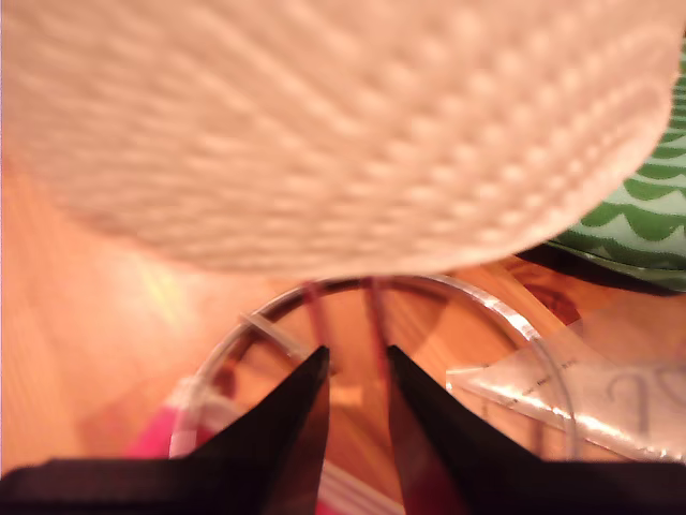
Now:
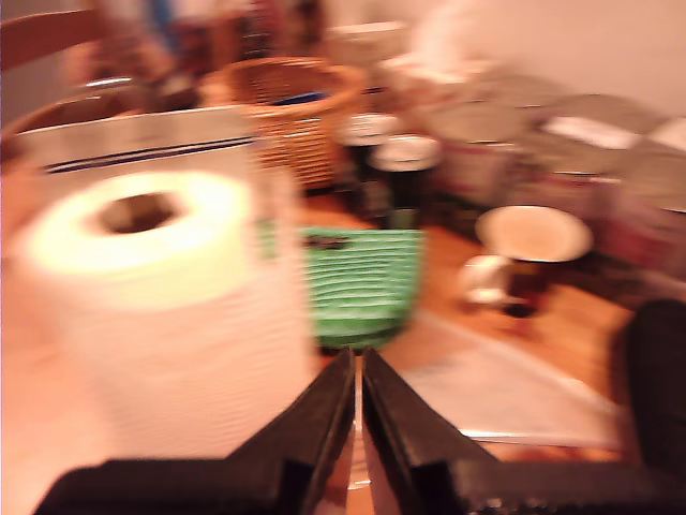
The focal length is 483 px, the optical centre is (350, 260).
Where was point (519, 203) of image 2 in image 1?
out of view
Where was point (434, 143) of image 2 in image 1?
out of view
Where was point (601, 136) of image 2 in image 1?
out of view
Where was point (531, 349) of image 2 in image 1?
out of view
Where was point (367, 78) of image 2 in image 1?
out of view
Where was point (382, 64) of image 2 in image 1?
out of view
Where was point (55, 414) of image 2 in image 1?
[83, 248]
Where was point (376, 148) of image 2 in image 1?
out of view
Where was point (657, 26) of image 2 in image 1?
out of view
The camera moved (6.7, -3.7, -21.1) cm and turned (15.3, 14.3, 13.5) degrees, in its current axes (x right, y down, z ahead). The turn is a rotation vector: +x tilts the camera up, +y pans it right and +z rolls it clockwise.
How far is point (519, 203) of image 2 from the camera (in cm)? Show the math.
In image 1: out of view, so can't triangulate
Estimated depth ≈ 49.1 cm
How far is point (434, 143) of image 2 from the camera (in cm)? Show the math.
In image 1: out of view, so can't triangulate
Estimated depth ≈ 51.9 cm
